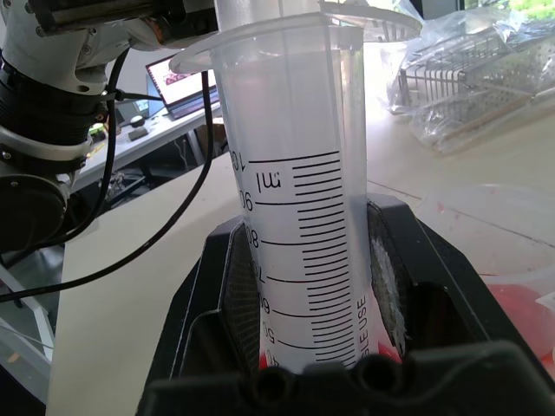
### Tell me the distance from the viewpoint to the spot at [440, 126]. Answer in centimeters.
43.1

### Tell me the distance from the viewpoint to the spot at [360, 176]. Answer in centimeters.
8.1

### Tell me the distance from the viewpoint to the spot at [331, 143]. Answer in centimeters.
7.5

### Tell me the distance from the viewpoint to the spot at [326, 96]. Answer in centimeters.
7.4

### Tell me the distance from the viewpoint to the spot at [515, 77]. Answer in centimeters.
40.7

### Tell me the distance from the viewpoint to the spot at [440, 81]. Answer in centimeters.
44.8

